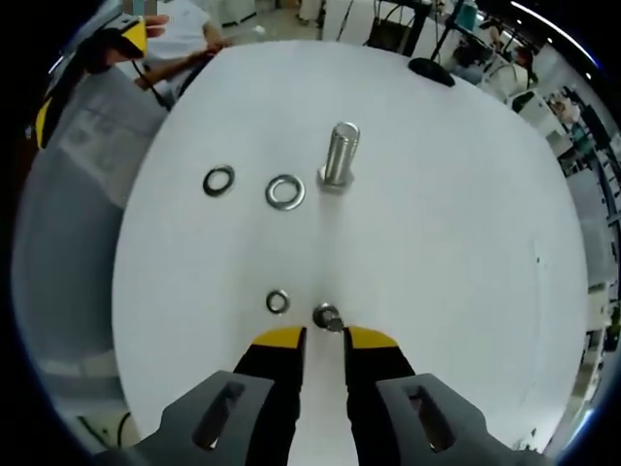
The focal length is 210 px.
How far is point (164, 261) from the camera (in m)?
0.155
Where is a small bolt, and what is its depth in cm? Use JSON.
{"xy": [327, 315], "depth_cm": 15.2}
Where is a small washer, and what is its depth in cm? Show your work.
Location: (278, 302)
Edge pixels: (277, 289), (277, 314)
Size in pixels = 314 - 289 = 25 px
Real size ≈ 2.0 cm
Depth = focal length * real size / size in pixels = 210 * 2.0 / 25 = 16.8 cm
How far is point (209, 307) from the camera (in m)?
0.148
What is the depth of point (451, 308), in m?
0.160
